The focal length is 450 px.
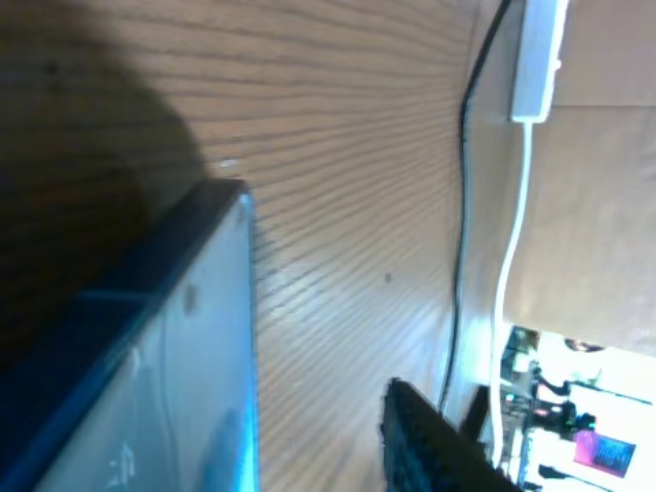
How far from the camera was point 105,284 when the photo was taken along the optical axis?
6.6cm

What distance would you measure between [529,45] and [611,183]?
46.8 cm

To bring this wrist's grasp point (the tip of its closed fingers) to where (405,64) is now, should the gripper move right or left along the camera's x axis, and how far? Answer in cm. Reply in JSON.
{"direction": "right", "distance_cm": 3.7}

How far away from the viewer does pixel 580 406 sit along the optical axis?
1.963 metres

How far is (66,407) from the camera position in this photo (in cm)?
4.5

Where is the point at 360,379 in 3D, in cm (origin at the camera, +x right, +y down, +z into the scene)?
(1.3, 5.6, 18.8)

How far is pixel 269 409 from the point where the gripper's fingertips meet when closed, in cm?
3.6

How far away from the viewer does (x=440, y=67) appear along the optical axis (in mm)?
210

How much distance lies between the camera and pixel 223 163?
0.092 m

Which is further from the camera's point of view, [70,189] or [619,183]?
[619,183]

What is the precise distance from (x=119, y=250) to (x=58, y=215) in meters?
0.013

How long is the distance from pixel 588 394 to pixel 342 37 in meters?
2.777

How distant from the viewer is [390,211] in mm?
185

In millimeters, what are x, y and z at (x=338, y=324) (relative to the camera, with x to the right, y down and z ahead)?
(3, 28, 159)

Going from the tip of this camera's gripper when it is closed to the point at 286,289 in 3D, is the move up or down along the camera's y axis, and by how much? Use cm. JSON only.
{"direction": "up", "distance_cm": 2.2}

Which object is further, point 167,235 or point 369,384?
point 369,384

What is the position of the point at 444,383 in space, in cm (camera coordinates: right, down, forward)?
(9.0, 10.7, 35.2)

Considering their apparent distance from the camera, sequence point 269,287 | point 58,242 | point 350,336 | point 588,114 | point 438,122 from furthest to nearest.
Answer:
point 588,114 → point 438,122 → point 350,336 → point 269,287 → point 58,242

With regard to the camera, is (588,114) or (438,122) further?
(588,114)

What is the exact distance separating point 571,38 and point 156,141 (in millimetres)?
819

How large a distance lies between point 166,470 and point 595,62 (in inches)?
33.00

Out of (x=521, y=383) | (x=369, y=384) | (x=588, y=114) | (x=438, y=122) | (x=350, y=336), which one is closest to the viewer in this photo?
(x=350, y=336)

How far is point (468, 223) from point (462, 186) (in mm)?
35

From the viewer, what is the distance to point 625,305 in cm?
77.3

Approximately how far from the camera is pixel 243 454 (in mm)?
97

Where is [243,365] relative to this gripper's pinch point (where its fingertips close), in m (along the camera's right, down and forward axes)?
(-0.010, -0.009, -0.002)

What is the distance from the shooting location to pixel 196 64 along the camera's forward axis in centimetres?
8.1
